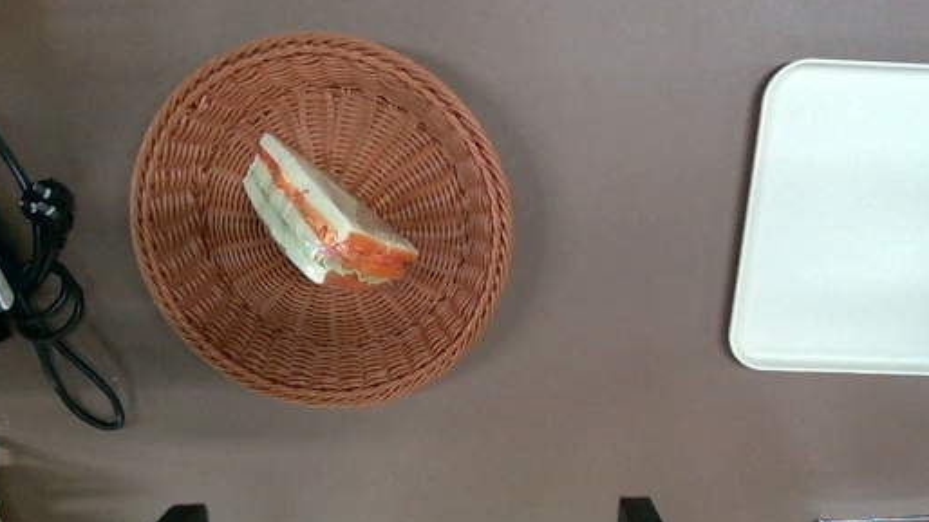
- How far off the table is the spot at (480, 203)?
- 1.4 inches.
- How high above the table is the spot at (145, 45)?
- 0.0 inches.
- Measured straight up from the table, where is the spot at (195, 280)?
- 1.3 inches.
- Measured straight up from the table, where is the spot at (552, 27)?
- 0.0 inches.
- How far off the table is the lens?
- 23.0 inches.
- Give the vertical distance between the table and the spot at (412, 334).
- 1.1 inches.
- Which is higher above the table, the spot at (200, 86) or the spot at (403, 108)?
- The spot at (200, 86).
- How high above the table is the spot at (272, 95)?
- 1.0 inches.
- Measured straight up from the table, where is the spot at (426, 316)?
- 1.0 inches.
